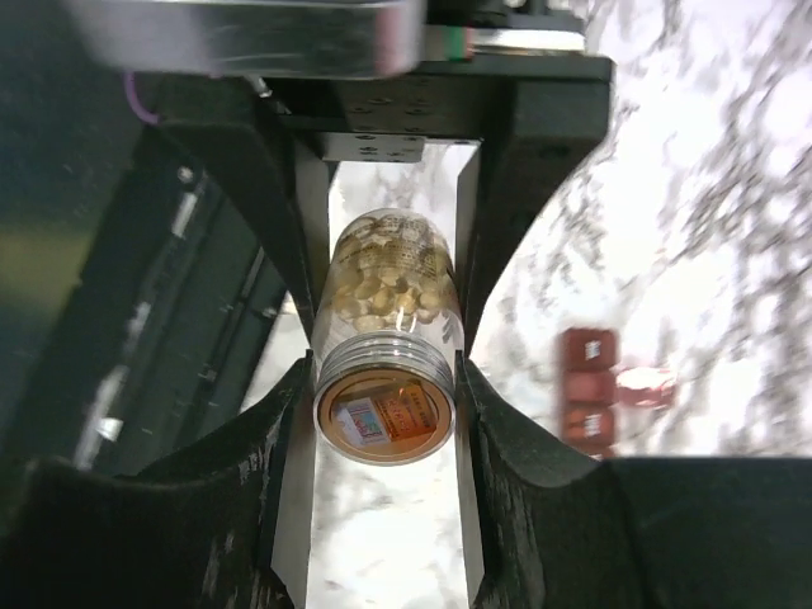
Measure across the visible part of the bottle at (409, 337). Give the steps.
True size ≈ 4.8 cm
Edges: (312, 337), (463, 337)
Size in pixels = 463 − 312 = 151 px
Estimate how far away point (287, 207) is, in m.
0.139
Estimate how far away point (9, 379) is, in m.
0.372
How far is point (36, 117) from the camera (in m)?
0.402
